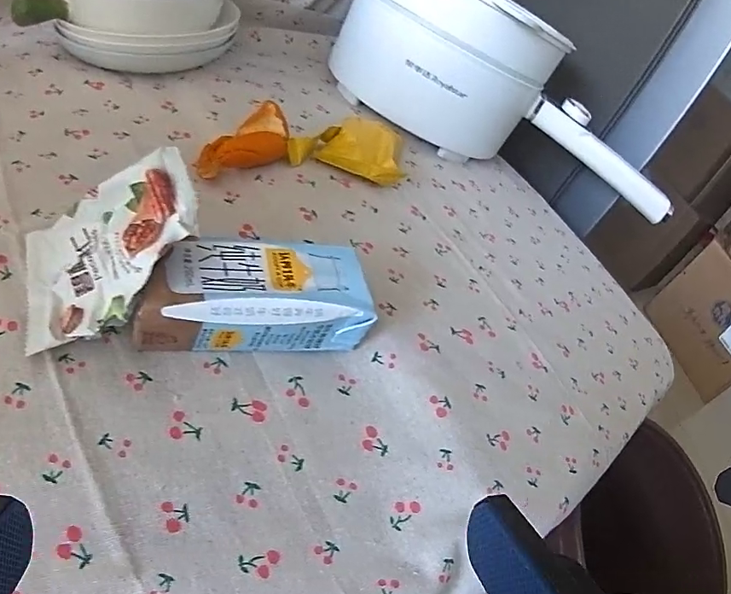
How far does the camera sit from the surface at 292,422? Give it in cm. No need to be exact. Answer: That's 25 cm.
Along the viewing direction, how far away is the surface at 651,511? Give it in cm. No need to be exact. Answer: It's 47 cm away.
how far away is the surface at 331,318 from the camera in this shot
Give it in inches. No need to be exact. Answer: Roughly 10 in from the viewpoint.
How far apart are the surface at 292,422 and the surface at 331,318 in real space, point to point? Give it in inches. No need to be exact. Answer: Straight line: 2 in.
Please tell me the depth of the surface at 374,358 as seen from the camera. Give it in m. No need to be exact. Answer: Approximately 0.30 m.
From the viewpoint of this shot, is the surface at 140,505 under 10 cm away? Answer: nope
